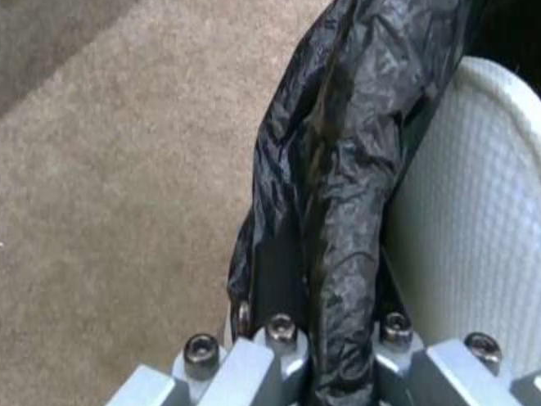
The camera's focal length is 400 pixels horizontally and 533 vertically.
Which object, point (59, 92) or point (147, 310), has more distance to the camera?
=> point (59, 92)
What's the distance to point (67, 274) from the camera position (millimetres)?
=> 374 millimetres
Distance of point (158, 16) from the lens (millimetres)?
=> 522 millimetres
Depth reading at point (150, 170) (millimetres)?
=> 434 millimetres
